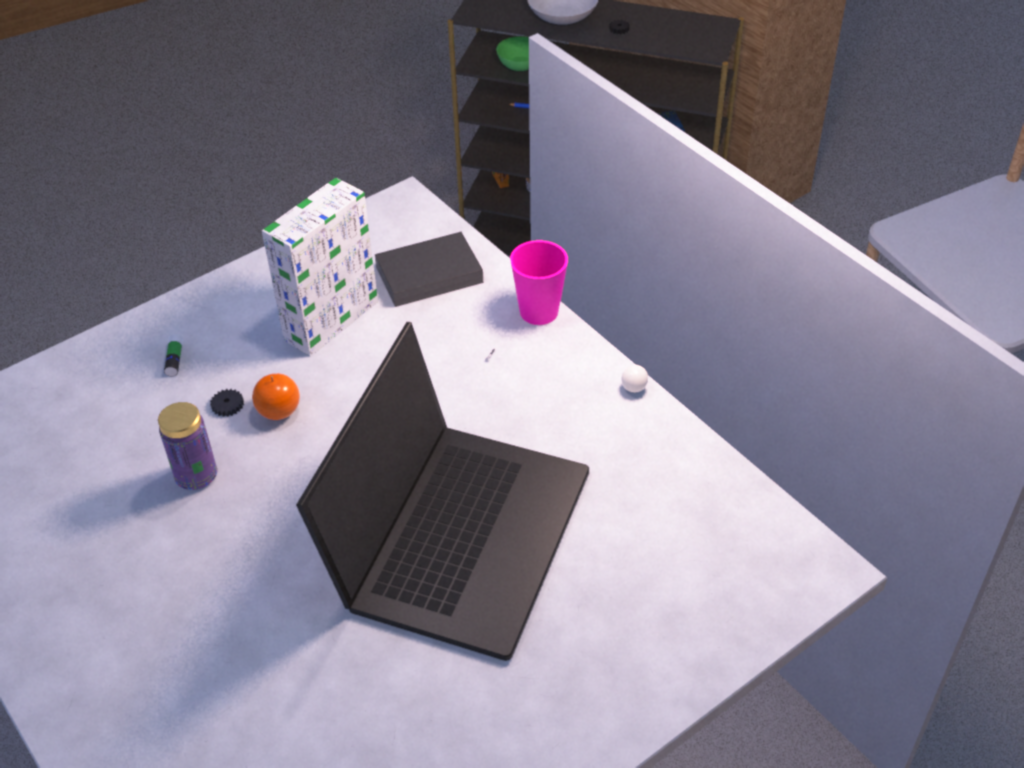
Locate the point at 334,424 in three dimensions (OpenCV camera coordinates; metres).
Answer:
(-0.257, 0.059, 1.896)

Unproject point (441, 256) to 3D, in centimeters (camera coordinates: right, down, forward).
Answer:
(-11.3, -20.4, 209.9)

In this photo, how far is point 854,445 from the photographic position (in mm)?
2075

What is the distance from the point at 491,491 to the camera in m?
1.789

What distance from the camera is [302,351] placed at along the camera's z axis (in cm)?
199.8

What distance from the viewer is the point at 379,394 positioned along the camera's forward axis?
1678 millimetres

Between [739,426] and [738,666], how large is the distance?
0.772 meters

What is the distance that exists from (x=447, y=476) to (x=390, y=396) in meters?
0.166

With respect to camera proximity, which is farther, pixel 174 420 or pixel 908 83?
pixel 908 83

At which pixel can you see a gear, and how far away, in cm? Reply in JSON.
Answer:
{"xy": [227, 402], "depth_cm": 191.6}

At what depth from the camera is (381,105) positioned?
157.67 inches

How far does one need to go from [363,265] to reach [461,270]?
0.167 meters

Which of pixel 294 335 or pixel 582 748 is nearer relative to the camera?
pixel 582 748

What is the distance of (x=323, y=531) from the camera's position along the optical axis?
62.32 inches

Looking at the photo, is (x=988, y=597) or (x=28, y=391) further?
(x=988, y=597)

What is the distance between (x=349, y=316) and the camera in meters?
2.026

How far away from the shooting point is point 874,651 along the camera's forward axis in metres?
2.306

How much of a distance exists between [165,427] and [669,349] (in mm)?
1004

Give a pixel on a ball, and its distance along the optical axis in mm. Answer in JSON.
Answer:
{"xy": [634, 378], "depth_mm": 1900}
